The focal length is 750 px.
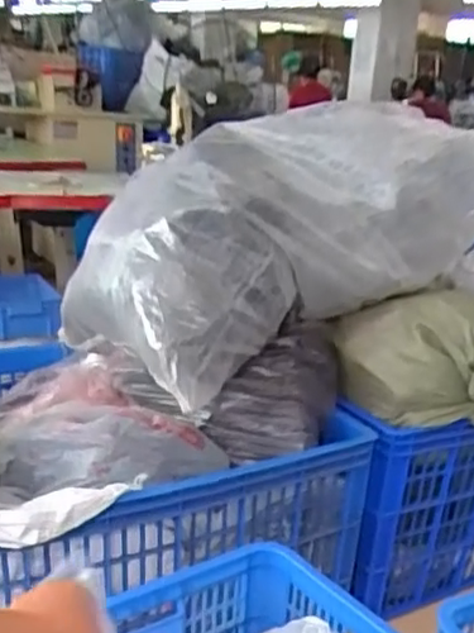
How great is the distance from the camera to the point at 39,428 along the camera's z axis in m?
1.30

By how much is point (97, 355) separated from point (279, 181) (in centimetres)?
58.3

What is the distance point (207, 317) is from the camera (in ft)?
4.25

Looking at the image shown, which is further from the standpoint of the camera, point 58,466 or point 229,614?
point 58,466

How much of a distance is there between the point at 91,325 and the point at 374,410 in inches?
23.98

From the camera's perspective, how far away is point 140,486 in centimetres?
124.3

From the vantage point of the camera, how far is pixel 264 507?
1.39 meters

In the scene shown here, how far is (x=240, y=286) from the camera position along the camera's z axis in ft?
4.39

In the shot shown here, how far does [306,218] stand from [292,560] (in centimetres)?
67.7

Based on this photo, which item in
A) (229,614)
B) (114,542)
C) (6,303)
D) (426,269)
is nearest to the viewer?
(229,614)

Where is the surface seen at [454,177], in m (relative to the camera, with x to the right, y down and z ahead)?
(0.425, -0.265, 1.498)

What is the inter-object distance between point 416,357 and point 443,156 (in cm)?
38.5

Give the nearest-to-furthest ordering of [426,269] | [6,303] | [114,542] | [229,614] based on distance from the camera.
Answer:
[229,614]
[114,542]
[426,269]
[6,303]

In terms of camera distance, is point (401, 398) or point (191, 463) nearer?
point (191, 463)

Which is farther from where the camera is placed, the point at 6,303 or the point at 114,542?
the point at 6,303

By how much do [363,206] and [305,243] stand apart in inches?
5.03

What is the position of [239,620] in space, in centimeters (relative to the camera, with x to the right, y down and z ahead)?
(0.2, 41.7, 98.8)

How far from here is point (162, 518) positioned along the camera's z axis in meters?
1.26

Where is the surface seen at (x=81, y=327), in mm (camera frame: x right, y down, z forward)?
(-318, 27, 1599)

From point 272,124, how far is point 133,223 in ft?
1.08

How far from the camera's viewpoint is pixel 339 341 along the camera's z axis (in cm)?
162.1

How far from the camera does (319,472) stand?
56.13 inches

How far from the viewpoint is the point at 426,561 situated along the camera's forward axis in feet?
5.59
